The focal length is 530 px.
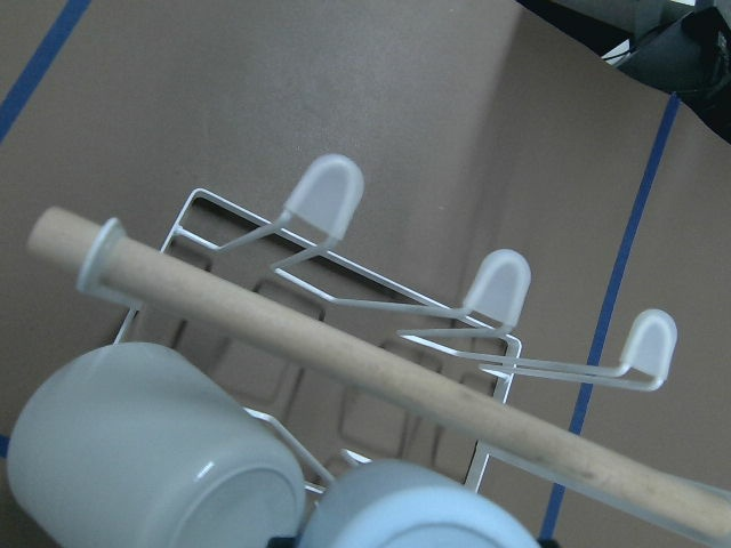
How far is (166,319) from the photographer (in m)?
0.292

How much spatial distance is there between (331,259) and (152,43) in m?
0.164

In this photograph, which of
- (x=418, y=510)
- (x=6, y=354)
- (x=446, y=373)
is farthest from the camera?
(x=446, y=373)

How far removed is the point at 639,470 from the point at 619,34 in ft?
1.470

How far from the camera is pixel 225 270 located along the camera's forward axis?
30.5 centimetres

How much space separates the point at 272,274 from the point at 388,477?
203mm

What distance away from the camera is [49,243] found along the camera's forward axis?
126mm

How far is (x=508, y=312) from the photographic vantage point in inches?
7.21

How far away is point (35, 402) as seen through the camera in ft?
0.596

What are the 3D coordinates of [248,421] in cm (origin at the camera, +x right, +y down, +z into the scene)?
(-3.7, 4.7, 16.6)

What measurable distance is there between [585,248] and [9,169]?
37.1cm

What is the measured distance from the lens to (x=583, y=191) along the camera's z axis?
1.305ft

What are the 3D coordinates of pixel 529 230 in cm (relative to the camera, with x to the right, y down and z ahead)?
(11.6, -3.0, 37.8)

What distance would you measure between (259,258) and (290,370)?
68 mm

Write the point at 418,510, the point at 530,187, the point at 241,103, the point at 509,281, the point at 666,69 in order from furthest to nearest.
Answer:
the point at 666,69 > the point at 530,187 > the point at 241,103 > the point at 509,281 > the point at 418,510

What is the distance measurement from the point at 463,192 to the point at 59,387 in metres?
0.268

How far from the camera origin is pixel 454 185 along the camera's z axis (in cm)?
36.3

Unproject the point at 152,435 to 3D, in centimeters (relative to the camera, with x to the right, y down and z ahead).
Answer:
(-6.2, 4.7, 15.3)

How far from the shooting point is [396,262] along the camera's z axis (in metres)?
0.342

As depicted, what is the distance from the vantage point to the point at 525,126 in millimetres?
388

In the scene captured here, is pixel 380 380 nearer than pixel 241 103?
Yes

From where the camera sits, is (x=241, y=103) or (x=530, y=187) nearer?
(x=241, y=103)

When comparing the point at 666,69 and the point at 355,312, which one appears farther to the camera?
the point at 666,69
